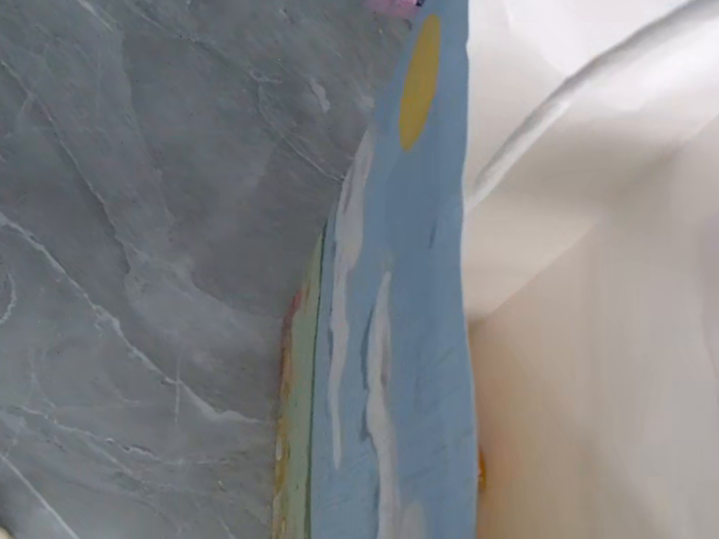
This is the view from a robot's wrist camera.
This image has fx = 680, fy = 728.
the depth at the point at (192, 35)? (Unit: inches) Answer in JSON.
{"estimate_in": 17.6}

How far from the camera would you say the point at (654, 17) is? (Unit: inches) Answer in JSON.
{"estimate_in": 6.8}

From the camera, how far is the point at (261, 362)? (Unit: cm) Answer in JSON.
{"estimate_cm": 37.9}

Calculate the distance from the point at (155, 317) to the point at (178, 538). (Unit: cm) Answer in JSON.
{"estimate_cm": 10.5}

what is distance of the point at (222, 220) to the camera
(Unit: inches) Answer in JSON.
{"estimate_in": 16.0}

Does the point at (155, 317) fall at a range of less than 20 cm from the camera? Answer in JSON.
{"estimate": false}

